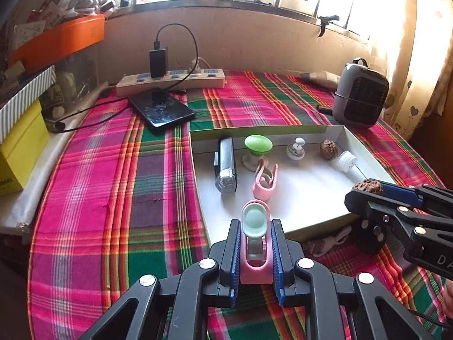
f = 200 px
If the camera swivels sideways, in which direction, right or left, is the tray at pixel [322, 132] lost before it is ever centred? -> Left
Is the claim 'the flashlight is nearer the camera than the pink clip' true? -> No
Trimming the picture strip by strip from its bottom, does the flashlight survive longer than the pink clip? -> Yes
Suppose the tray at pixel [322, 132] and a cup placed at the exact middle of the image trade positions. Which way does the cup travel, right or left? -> Right
